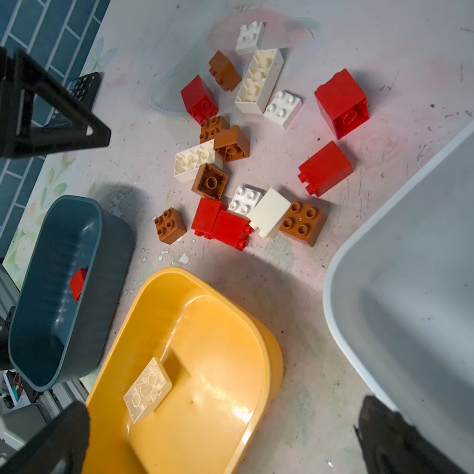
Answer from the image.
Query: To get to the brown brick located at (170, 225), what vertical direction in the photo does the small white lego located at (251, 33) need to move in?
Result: Down
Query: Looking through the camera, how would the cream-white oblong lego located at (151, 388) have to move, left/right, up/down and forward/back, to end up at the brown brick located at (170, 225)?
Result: 1.6 centimeters to the right, 17.6 centimeters up, 3.3 centimeters forward
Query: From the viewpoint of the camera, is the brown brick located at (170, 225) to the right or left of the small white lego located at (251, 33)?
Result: Left
